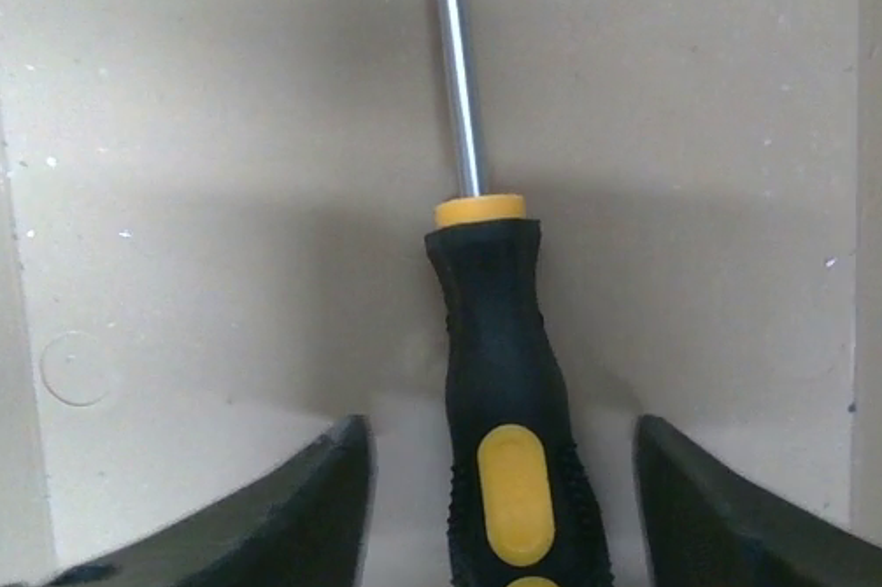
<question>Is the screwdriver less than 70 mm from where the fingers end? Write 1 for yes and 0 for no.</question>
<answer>1</answer>
